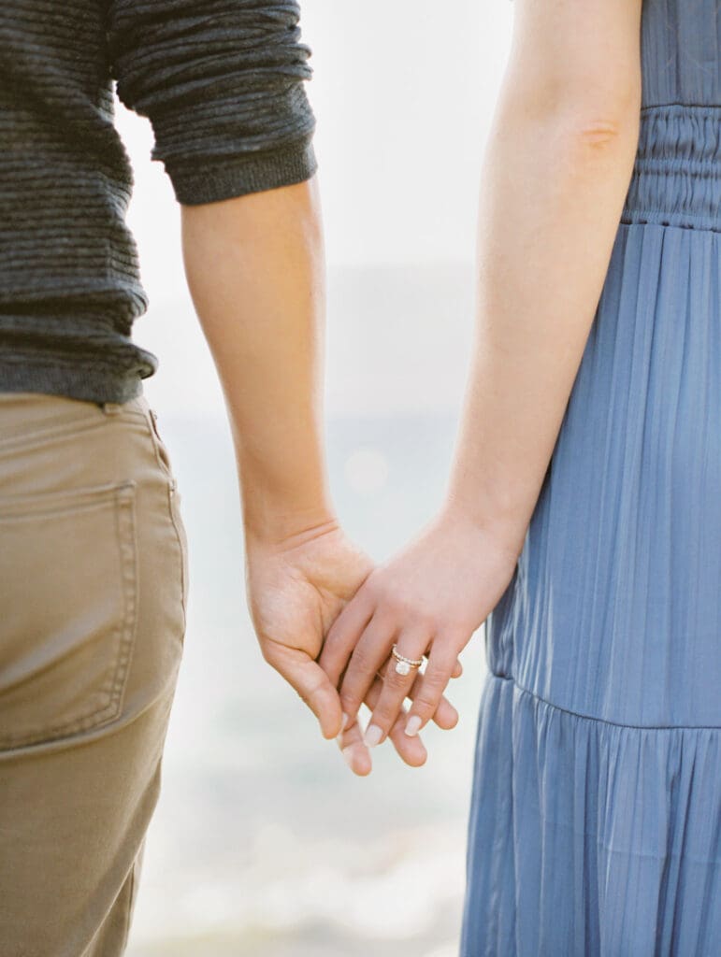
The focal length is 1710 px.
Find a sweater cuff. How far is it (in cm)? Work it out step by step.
Pixel: (244, 175)
Opposite edges: (173, 189), (315, 160)
Span in pixels = sqrt((315 - 173)^2 + (189 - 160)^2) = 145 px
True span ≈ 8.8 cm
Distance = focal length * true span / span in pixels = 1710 * 8.8 / 145 = 103.8 cm
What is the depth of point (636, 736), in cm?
108.2
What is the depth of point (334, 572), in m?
1.226
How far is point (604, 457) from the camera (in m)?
1.097
